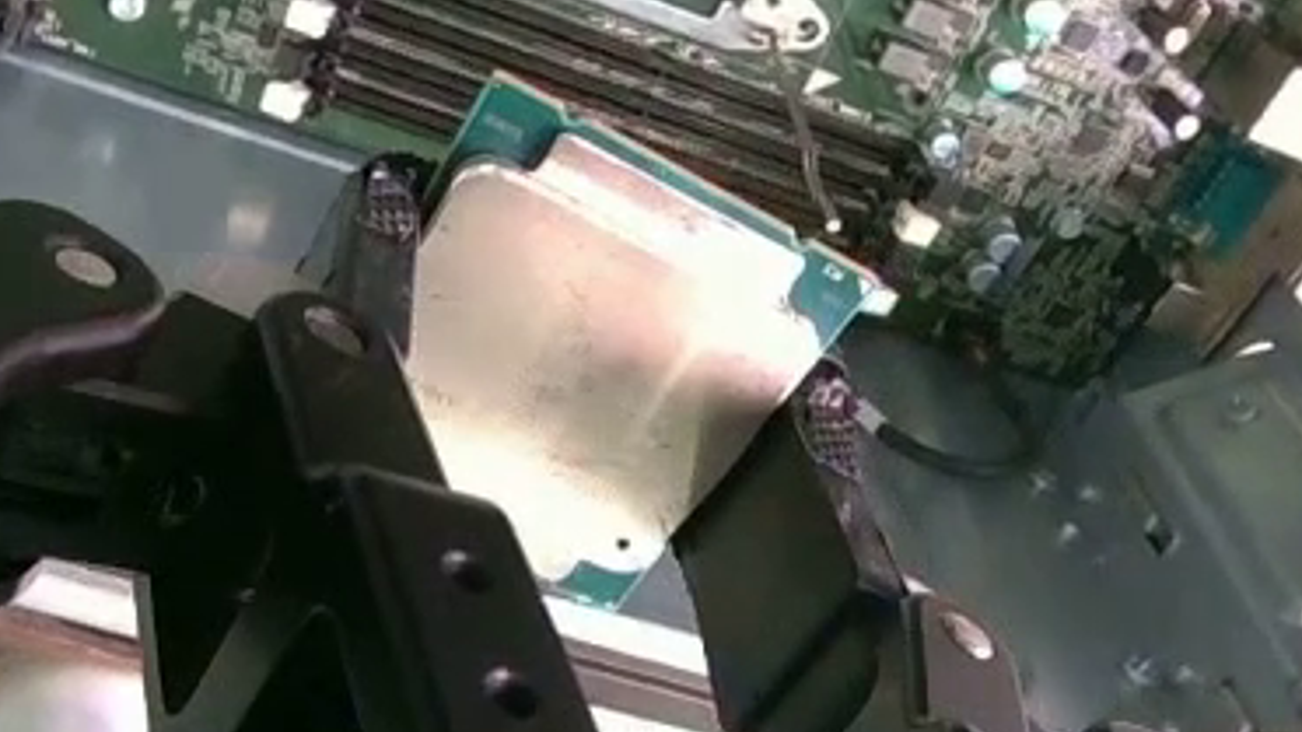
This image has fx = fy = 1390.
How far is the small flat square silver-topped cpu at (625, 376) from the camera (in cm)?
15.4
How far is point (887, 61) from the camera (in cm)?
31.0
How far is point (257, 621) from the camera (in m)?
0.10
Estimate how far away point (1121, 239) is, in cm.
34.1
